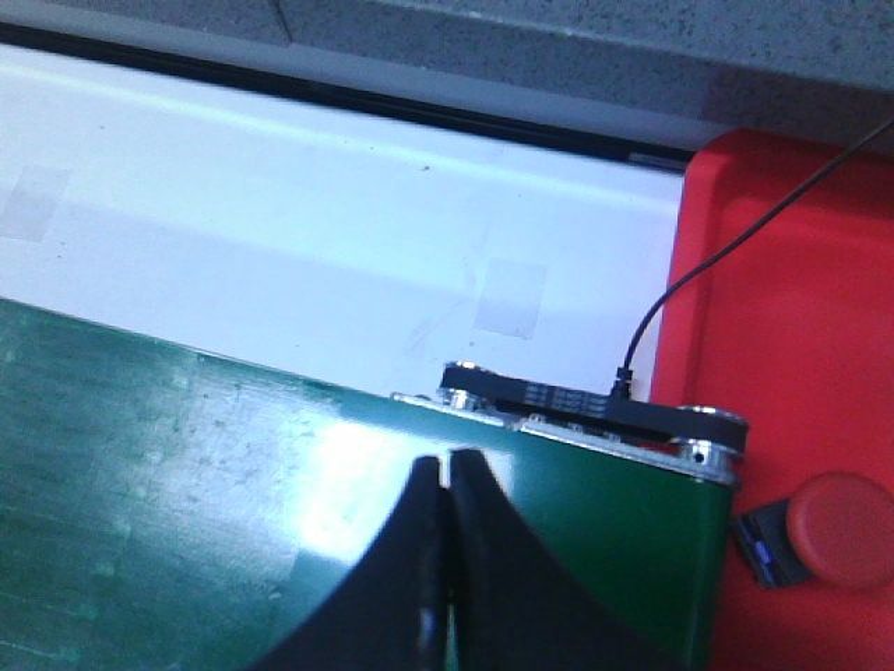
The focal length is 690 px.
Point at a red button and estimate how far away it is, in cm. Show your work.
Pixel: (840, 517)
Opposite edges: (840, 473), (840, 585)
Span in pixels = 585 - 473 = 112 px
Actual span ~ 3.6 cm
Distance = focal length * actual span / span in pixels = 690 * 3.6 / 112 = 22.2 cm
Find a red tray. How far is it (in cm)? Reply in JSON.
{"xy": [777, 338], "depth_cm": 32.4}
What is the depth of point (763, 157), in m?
0.323
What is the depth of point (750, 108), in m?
0.288
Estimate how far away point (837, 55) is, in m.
0.266
